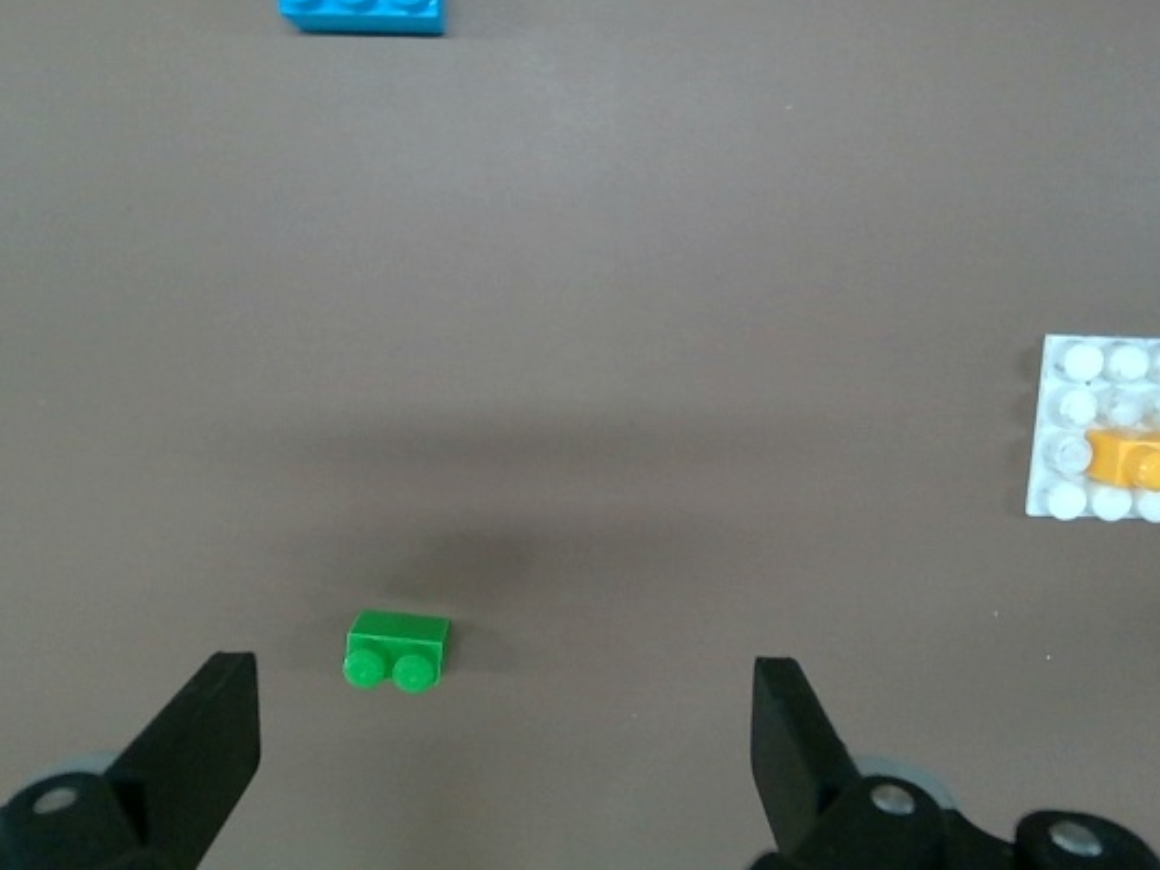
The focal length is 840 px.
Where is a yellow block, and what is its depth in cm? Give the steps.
Pixel: (1130, 458)
Endpoints: (1154, 489), (1158, 433)
Span in pixels = √((1158 − 1154)² + (489 − 433)²) = 56 px
True span ≈ 3.8 cm
Depth = focal length × true span ÷ span in pixels = 840 × 3.8 ÷ 56 = 57.0 cm
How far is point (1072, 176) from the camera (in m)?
0.555
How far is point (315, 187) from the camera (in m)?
0.546
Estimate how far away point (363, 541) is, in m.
0.581
